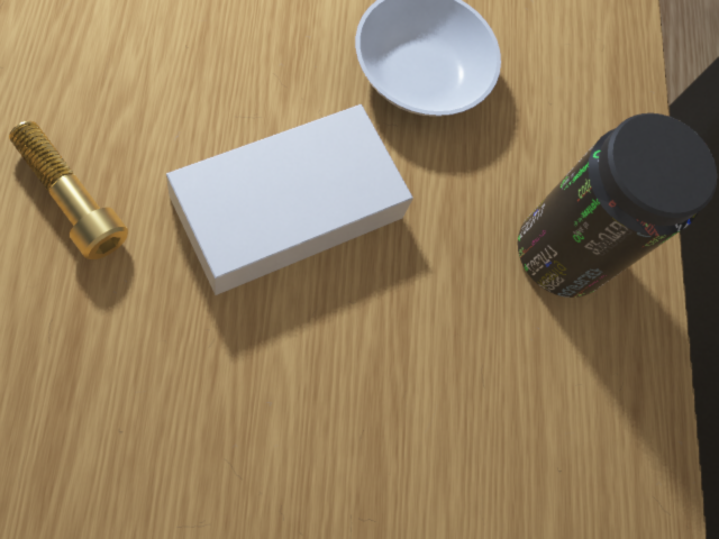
How far back from the lens is the spot at pixel 360,363? Answer: 0.50 meters
Estimate how far from the lens the bolt located at 70,194 is. Answer: 0.48 meters
How much extra distance from the camera does the box located at 288,197 have compared with the jar located at 617,204? Answer: 0.07 meters
how far away is the spot at pixel 362,307 from the camera in this shot Answer: 0.51 meters
Please identify which of the bowl located at 428,54 and the spot at pixel 221,176 is nearest the camera. Answer: The spot at pixel 221,176
For this image, determine the depth of the spot at pixel 338,25. Answer: 0.58 meters
